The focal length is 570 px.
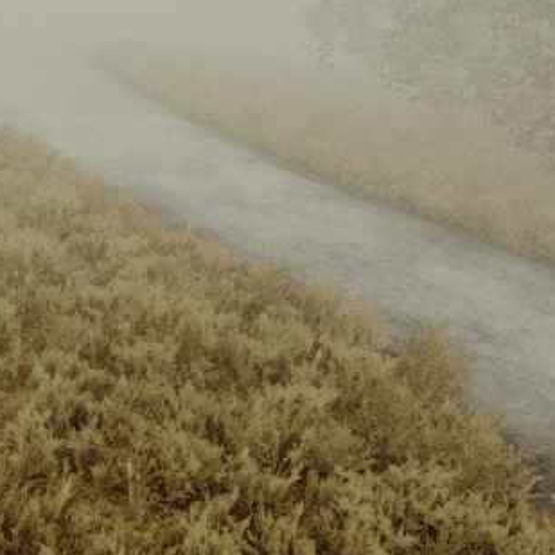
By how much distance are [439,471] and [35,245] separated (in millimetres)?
4100

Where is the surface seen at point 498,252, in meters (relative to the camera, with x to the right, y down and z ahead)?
(3.82, -0.51, 11.37)

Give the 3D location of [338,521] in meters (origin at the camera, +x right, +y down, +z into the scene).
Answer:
(0.36, 1.61, 4.11)

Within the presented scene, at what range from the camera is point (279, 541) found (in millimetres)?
3614

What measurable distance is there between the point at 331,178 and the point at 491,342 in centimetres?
640

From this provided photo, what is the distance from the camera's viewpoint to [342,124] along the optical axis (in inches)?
703

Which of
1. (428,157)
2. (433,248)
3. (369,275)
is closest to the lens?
(369,275)

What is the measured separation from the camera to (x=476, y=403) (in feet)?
21.4

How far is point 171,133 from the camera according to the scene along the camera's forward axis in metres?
14.3

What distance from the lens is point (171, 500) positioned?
3.76 meters

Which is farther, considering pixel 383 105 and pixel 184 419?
pixel 383 105

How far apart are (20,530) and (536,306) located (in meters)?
8.23

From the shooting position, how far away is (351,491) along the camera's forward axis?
4.36 meters

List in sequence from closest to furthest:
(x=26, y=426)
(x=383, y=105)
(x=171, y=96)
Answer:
(x=26, y=426) → (x=171, y=96) → (x=383, y=105)

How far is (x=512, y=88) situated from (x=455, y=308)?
10.2 meters

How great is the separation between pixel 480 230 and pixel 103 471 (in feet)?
33.0

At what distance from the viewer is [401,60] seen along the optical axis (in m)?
19.0

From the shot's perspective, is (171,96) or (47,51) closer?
(171,96)

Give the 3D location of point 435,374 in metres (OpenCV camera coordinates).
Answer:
(1.40, 0.88, 5.87)

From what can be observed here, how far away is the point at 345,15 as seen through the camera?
905 inches

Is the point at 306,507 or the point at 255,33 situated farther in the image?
the point at 255,33
